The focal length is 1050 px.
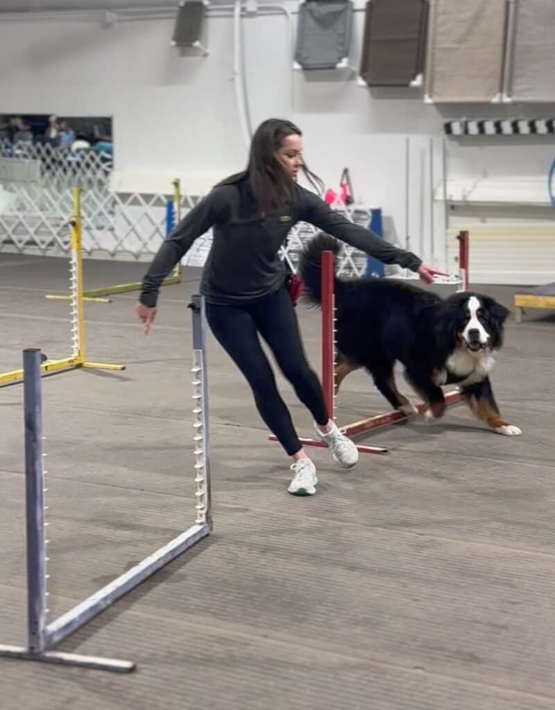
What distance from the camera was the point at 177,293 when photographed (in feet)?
33.0

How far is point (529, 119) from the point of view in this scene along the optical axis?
1073 cm

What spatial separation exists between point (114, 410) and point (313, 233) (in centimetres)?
610

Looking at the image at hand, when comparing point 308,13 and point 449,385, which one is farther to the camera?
point 308,13

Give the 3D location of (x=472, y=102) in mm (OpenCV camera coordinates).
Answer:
(2011, -2604, 10773)

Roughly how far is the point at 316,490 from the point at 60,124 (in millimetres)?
10420

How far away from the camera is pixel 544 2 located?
1030 cm

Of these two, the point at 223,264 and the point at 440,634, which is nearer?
the point at 440,634

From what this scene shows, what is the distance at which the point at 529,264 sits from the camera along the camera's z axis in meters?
10.9

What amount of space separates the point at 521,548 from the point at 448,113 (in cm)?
845

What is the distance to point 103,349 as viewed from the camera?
7219 millimetres

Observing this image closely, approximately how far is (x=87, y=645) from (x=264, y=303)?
1530 mm

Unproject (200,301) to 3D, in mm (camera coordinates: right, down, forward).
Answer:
(-249, -171, 3361)

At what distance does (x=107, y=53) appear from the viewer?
42.6 feet

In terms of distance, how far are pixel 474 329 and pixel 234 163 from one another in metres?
8.17

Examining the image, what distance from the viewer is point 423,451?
4.69m

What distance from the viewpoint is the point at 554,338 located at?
7.65 meters

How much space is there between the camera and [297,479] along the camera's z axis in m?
4.00

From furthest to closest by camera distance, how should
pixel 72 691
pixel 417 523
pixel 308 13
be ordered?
pixel 308 13
pixel 417 523
pixel 72 691

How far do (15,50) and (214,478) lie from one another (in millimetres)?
10749

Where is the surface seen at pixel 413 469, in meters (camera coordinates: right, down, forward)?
(0.57, 0.48, 4.39)

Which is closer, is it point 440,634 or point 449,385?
point 440,634

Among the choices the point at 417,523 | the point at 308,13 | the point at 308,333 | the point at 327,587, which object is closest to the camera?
the point at 327,587
